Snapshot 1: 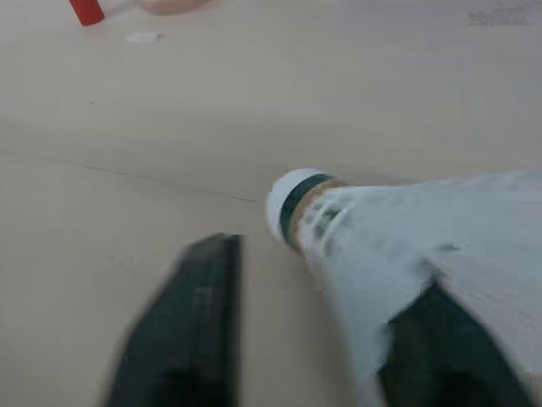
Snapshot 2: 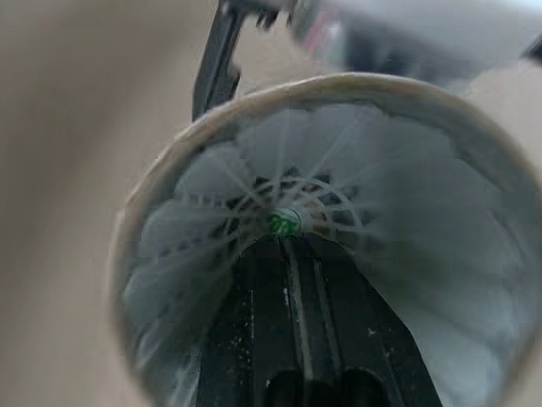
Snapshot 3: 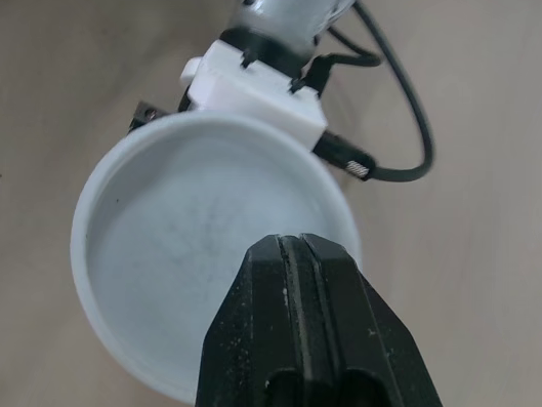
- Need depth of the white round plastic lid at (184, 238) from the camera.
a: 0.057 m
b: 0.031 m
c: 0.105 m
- c
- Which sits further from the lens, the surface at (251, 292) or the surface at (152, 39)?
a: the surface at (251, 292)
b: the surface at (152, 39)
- b
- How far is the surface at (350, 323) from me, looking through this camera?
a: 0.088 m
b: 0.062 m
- b
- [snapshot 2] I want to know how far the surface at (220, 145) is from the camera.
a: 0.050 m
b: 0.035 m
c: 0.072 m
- c
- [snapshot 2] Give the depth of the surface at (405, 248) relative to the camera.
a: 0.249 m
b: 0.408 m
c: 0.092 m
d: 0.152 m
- c
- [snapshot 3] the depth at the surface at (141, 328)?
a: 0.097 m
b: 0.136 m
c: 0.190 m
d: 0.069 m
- a
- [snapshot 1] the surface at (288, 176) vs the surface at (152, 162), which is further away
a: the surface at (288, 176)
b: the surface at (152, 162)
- b
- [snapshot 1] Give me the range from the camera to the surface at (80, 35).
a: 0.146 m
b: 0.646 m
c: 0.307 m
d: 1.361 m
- c
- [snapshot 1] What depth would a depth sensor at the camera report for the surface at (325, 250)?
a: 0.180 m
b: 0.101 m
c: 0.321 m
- b
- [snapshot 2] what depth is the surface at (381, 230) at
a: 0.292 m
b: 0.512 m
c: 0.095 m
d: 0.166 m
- c
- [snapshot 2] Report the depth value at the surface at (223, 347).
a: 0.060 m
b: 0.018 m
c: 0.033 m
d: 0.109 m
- a
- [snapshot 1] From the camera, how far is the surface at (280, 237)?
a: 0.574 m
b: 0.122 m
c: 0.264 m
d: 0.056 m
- b
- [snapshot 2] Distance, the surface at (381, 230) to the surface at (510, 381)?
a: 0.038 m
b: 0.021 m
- a
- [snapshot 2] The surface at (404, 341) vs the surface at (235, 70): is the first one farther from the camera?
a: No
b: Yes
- a
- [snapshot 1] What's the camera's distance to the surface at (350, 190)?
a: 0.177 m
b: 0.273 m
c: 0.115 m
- c
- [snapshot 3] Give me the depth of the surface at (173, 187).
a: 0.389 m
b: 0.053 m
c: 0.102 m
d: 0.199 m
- c
